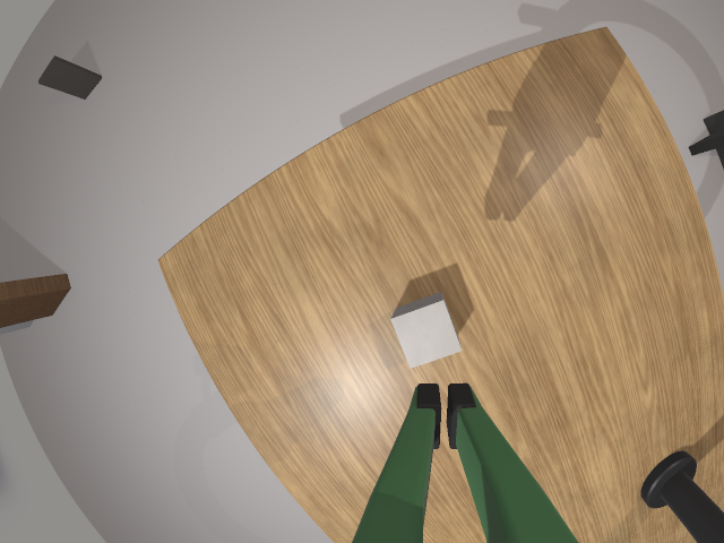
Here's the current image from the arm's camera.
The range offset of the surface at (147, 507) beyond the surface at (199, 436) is 0.250 m.
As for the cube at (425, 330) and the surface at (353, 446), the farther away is the surface at (353, 446).
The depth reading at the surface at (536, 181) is 0.253 m.
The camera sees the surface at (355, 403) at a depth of 0.306 m.
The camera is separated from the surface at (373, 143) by 0.280 m.
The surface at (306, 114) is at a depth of 1.101 m.
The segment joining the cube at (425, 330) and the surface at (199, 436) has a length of 1.601 m.
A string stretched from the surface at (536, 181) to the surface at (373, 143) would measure 0.151 m.
